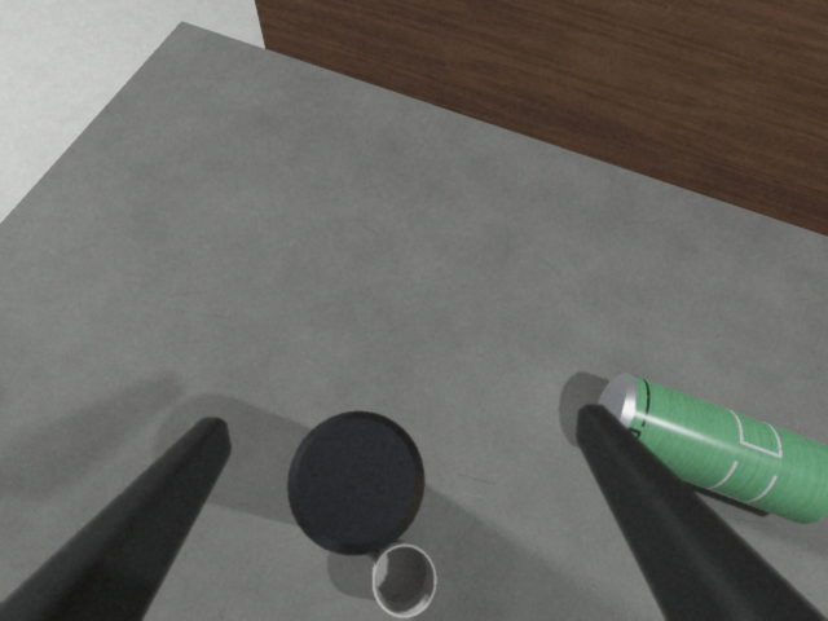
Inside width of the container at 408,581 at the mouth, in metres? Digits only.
0.032
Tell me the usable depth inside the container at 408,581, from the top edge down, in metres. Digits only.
0.038
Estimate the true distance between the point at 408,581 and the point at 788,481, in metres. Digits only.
0.231
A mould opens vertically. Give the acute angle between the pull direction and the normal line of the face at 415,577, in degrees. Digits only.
0
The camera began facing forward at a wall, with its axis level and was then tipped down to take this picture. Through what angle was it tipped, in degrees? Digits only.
66
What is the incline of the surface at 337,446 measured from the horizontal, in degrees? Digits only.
0
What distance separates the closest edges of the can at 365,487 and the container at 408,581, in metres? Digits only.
0.006
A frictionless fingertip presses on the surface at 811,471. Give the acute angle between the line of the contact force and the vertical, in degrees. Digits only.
6
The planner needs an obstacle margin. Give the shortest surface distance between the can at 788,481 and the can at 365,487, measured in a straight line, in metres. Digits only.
0.127
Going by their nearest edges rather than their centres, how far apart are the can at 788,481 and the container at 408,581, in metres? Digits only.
0.129
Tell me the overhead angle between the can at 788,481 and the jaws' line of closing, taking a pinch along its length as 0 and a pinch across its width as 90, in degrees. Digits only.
21
